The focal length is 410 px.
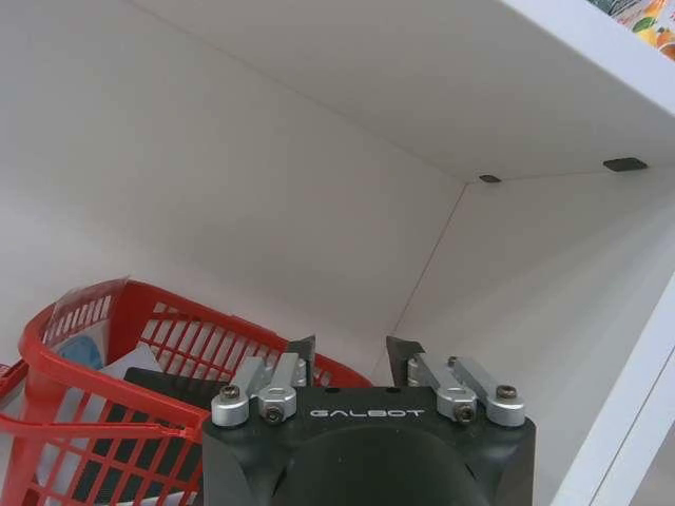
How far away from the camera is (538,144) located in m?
0.238

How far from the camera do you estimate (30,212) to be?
1.108 ft

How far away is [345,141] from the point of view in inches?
14.54

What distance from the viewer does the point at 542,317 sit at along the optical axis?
227mm

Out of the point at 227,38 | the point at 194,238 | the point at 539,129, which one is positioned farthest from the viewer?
the point at 194,238

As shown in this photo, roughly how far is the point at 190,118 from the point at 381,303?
237 mm

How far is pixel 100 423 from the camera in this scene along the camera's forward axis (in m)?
0.189

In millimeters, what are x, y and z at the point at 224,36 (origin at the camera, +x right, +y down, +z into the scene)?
(-81, -164, 306)

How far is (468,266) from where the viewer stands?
0.325 m

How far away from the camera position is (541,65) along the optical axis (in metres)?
0.167

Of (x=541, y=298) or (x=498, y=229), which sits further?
(x=498, y=229)

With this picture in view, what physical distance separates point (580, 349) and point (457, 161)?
190 mm

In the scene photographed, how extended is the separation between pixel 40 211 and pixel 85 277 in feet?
0.213

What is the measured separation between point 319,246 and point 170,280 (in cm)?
13.5

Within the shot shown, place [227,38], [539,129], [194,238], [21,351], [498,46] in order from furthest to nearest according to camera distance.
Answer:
[194,238], [227,38], [539,129], [21,351], [498,46]

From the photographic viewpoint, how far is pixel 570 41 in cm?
14.9

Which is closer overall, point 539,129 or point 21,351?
point 21,351

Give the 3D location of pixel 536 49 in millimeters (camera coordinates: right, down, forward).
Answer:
(79, -80, 159)

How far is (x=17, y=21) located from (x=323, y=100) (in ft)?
0.805

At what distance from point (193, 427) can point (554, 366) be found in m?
0.180

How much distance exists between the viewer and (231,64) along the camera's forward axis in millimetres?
345

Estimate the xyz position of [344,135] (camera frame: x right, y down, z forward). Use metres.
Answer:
(0.010, -0.107, 0.368)
